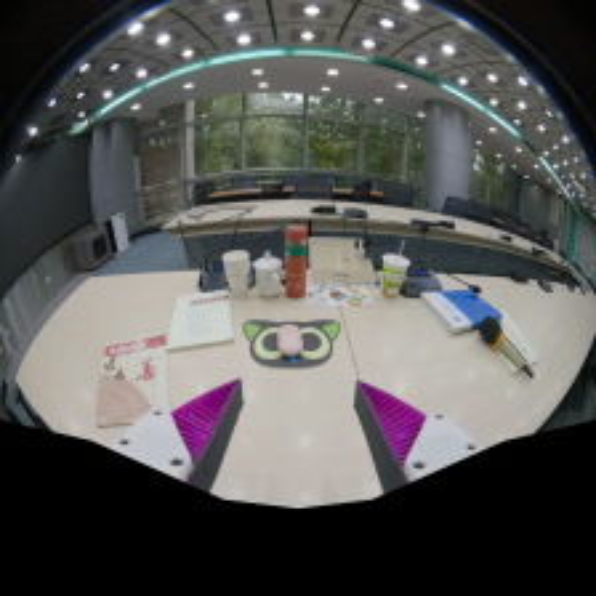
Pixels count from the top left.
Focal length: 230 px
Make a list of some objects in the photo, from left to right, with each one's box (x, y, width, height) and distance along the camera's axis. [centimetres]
white paper booklet: [96, 335, 74, 91]; 43.1 cm
white paper booklet: [168, 290, 66, 61]; 62.2 cm
white lidded mug: [224, 250, 26, 48]; 65.3 cm
white paper cup: [224, 250, 26, 24]; 65.6 cm
white paper cup: [226, 274, 21, 24]; 69.5 cm
cat face mat: [242, 319, 99, 48]; 59.0 cm
white lidded mug: [253, 250, 29, 48]; 67.2 cm
pink oval object: [277, 325, 26, 32]; 53.7 cm
red bottle: [285, 224, 24, 74]; 65.2 cm
colorful sticker sheet: [309, 285, 66, 24]; 74.5 cm
beige box: [309, 237, 66, 48]; 83.5 cm
white paper cup: [380, 253, 30, 45]; 66.0 cm
blue book: [420, 290, 83, 43]; 63.2 cm

